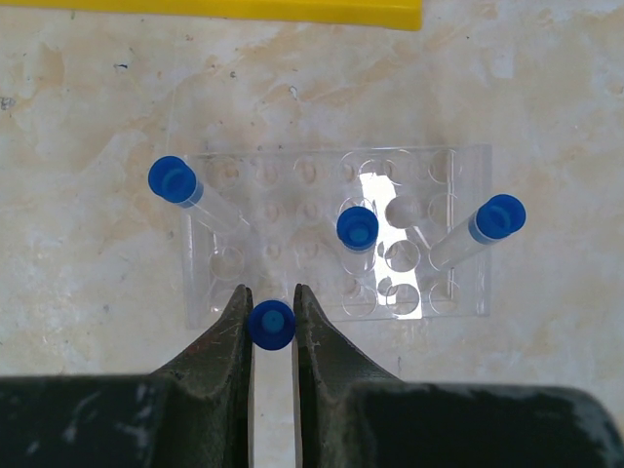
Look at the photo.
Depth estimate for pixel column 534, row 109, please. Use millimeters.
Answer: Somewhere near 217 mm.
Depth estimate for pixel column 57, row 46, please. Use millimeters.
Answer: Somewhere near 195 mm.
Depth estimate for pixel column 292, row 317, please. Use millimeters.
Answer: Somewhere near 114 mm.
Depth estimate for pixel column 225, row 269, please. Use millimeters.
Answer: Somewhere near 212 mm.
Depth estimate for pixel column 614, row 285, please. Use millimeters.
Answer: Somewhere near 229 mm.
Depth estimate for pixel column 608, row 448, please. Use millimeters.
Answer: Somewhere near 32 mm.
